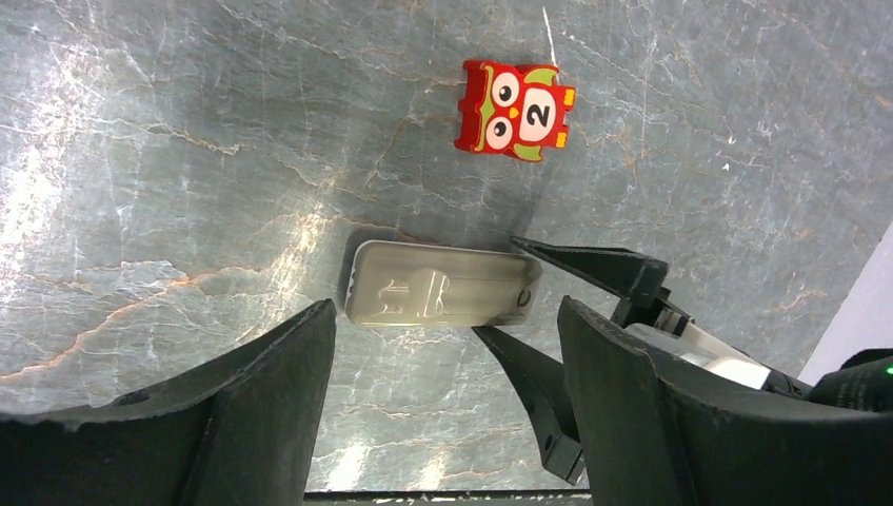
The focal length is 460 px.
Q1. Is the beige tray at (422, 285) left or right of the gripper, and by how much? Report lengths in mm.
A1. 15 to the left

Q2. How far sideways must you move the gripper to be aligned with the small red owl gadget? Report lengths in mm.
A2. 38 to the right

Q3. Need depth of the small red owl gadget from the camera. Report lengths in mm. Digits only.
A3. 252

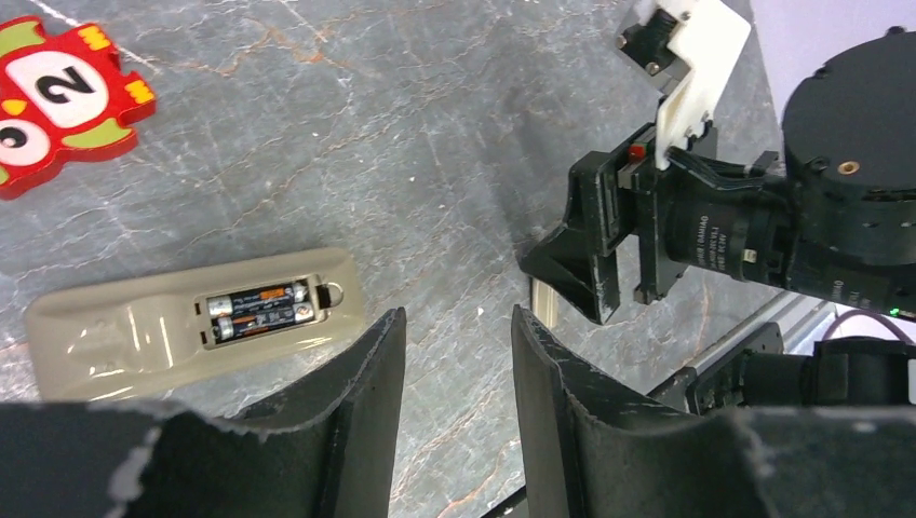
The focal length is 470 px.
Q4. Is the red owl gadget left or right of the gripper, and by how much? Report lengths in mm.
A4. 155 to the left

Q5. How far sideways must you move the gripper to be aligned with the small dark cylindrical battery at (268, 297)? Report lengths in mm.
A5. 90 to the left

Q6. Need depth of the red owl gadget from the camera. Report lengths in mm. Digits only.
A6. 184

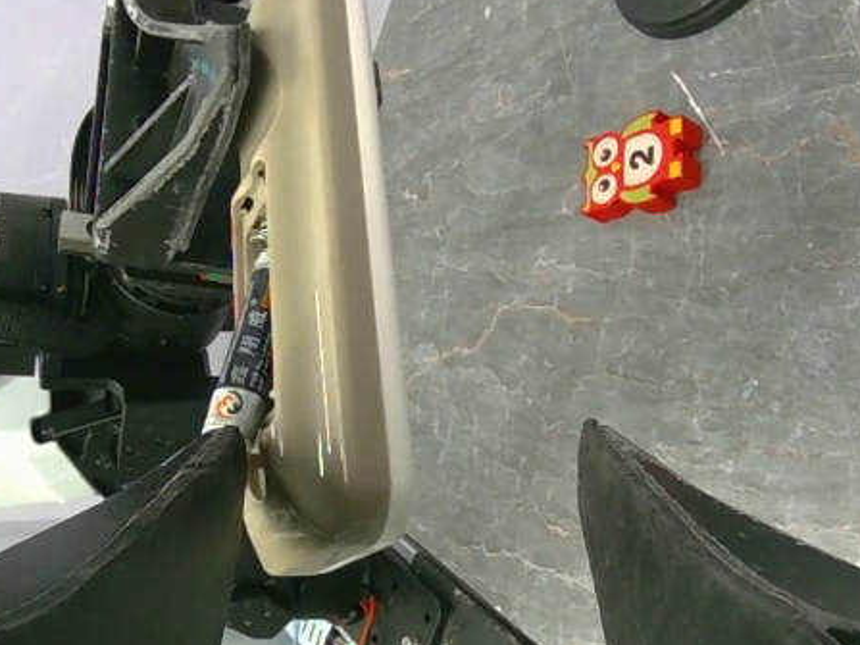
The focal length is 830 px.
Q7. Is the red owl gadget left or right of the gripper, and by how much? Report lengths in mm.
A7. 128 to the right

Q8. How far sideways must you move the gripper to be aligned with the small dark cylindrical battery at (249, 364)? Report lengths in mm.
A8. 31 to the left

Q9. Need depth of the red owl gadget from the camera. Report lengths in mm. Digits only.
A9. 458

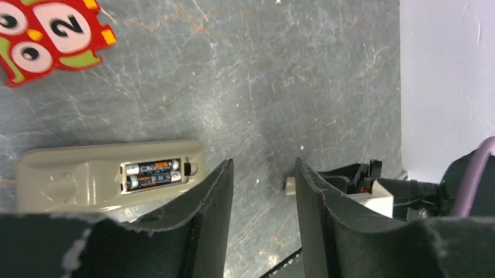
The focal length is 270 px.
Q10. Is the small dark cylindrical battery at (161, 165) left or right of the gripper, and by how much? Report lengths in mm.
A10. 85 to the left

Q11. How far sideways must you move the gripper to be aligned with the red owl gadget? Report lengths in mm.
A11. 132 to the left

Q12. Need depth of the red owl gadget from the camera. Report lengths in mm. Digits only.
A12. 167

